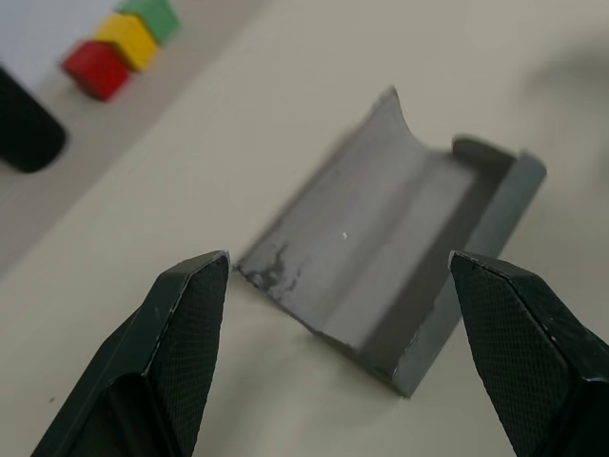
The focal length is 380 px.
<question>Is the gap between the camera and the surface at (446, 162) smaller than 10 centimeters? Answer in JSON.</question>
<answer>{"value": false}</answer>
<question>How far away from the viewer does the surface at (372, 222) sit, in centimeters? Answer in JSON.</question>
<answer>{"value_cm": 23.8}</answer>
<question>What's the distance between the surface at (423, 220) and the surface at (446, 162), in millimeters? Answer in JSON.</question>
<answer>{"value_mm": 45}</answer>
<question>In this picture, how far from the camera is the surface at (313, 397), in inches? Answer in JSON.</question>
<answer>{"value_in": 7.8}</answer>
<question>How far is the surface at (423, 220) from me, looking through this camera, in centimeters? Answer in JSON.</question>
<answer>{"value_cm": 23.0}</answer>
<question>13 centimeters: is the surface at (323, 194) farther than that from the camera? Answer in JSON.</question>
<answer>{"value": true}</answer>
